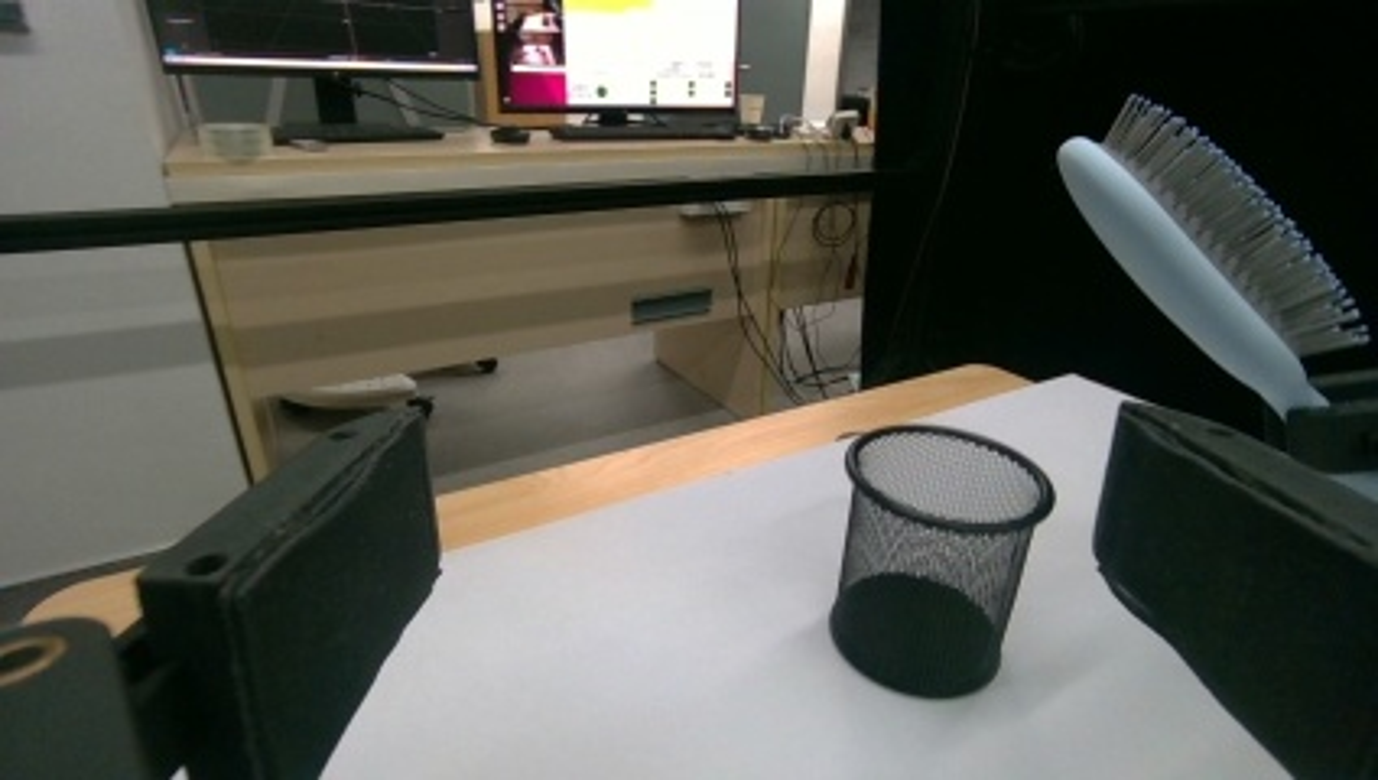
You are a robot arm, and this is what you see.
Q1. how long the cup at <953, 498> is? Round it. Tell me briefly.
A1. I make the cup at <953, 498> about 13 cm.

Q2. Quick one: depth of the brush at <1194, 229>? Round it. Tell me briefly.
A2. Roughly 24 cm.

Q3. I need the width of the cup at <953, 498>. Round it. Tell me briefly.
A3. Around 7 cm across.

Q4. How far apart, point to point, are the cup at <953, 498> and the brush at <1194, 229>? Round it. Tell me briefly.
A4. They're about 16 cm apart.

